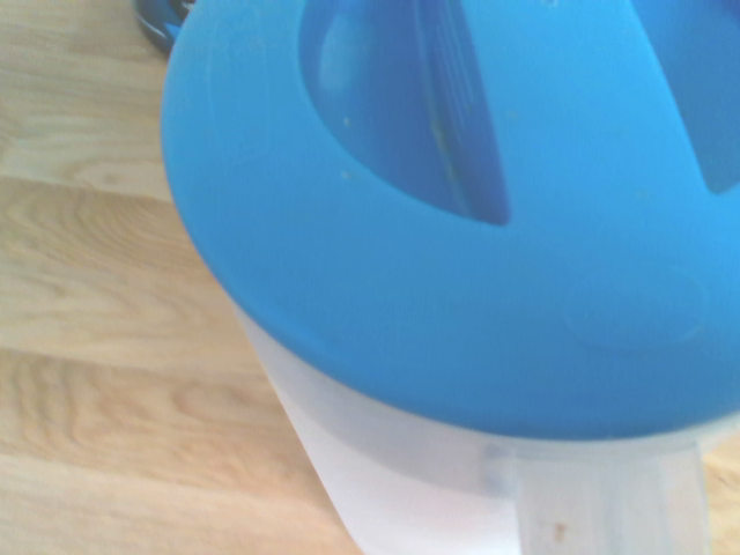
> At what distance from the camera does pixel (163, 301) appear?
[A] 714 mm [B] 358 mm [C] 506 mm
[B]
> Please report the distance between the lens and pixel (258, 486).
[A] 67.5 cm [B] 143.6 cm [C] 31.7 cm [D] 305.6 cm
[C]
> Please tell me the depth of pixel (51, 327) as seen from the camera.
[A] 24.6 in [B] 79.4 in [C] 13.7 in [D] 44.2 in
[C]
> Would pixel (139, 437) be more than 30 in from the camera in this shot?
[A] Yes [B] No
[B]
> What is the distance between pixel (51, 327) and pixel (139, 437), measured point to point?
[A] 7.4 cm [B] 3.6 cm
[A]
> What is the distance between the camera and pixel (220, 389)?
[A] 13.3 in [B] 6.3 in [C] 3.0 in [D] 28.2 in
[A]
